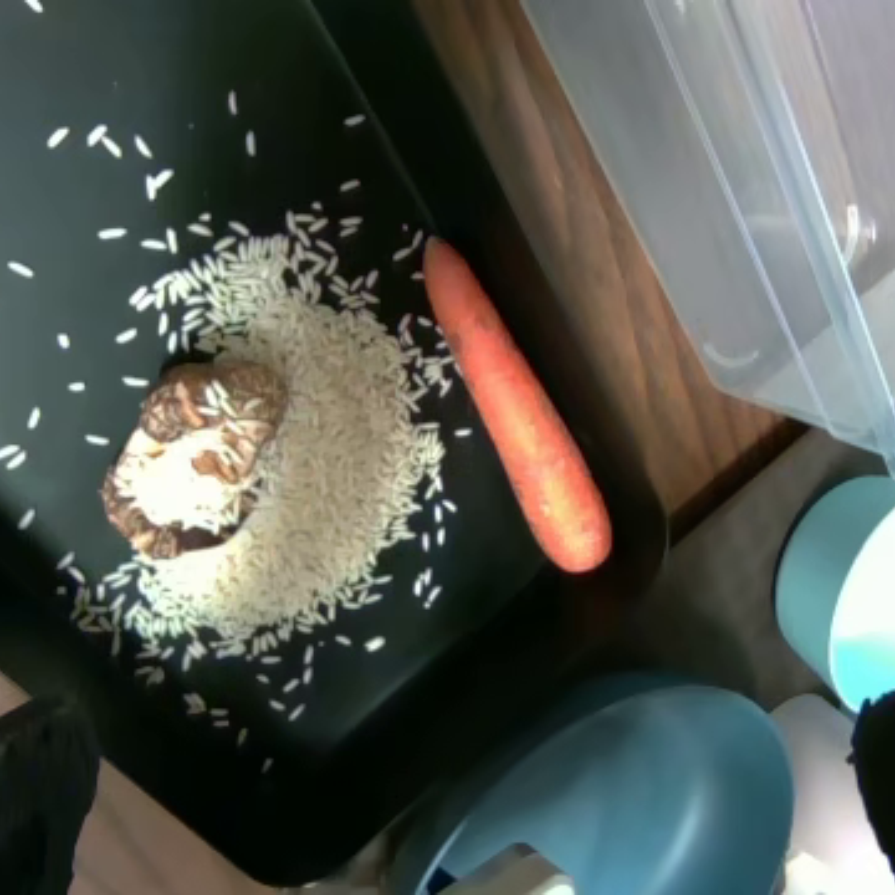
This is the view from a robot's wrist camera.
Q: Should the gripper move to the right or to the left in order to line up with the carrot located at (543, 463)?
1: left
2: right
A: 2
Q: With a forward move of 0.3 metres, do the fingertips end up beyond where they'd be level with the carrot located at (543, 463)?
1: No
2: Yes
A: 2
